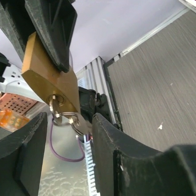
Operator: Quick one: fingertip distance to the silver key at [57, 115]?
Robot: 0.010 metres from the fingertips.
